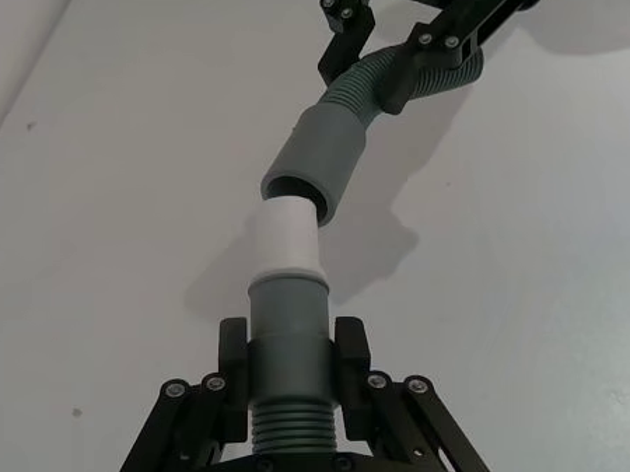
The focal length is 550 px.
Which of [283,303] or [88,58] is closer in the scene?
[283,303]

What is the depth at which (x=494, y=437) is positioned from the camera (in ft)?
0.864

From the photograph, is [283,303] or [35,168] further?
[35,168]

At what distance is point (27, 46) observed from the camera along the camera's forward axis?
569 millimetres

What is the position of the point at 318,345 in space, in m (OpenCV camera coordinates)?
(0.001, 0.031, 0.156)

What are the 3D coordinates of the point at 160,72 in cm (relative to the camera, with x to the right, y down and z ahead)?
(-13.8, -14.6, 49.1)

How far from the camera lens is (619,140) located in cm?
34.5

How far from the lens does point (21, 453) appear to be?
0.971 feet

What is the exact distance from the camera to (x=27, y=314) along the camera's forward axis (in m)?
0.367

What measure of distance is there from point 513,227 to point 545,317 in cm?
5.7

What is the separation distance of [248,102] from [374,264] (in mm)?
191

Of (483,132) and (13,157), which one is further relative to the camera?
(13,157)

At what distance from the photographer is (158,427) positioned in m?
0.131

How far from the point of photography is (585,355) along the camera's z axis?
28.2cm

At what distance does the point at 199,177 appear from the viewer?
414 millimetres

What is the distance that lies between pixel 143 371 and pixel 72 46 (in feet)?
1.224

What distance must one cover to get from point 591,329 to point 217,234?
23.2 cm
